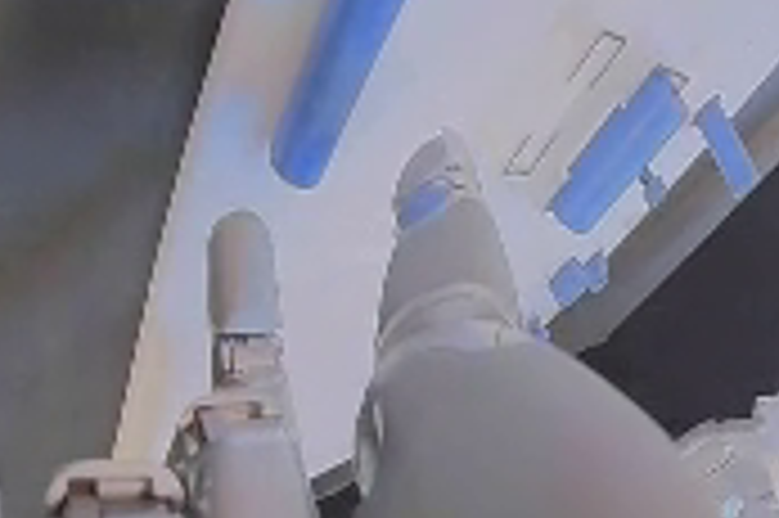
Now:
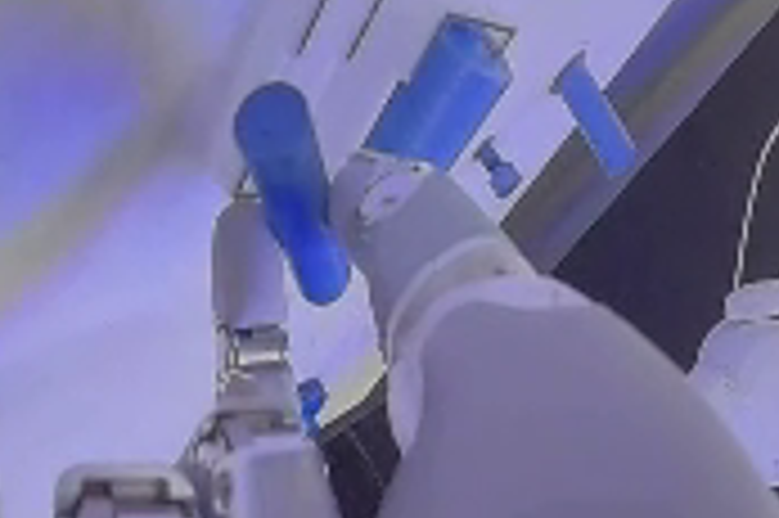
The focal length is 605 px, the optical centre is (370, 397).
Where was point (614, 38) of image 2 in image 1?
[741, 82]
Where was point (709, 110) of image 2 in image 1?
out of view
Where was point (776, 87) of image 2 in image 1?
out of view
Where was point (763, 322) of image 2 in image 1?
out of view
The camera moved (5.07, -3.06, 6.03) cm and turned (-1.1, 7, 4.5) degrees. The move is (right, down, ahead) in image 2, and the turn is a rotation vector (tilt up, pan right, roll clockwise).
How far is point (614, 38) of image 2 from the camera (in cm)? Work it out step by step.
Same point in image 1: (741, 82)
Lens distortion: too large to triangulate
Depth ≈ 27.4 cm
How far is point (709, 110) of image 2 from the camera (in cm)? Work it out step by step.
Same point in image 1: out of view, so can't triangulate
Depth ≈ 63.9 cm
